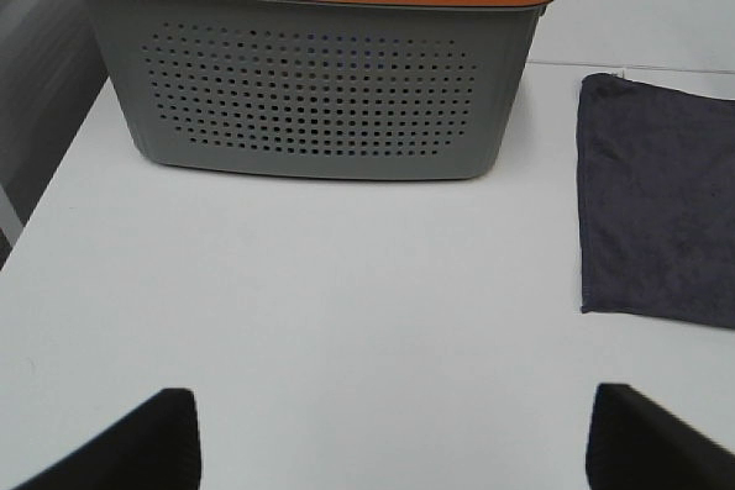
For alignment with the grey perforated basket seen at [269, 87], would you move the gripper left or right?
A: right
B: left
B
